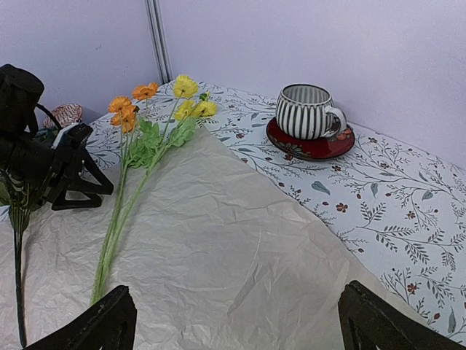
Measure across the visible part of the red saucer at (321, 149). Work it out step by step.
Physical span ≈ 14.4 cm
Edges: (267, 136), (352, 146)
Span in pixels = sqrt((352 - 267)^2 + (146 - 136)^2) = 86 px
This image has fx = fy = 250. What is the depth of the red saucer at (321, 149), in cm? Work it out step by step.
Distance from the camera = focal length * physical span / span in pixels = 250 * 14.4 / 86 = 41.9 cm
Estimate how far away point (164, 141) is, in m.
0.446
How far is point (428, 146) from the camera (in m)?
0.374
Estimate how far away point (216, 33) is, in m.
0.552
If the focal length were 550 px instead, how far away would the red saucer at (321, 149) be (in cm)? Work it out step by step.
Distance from the camera = focal length * physical span / span in pixels = 550 * 14.4 / 86 = 92.1 cm
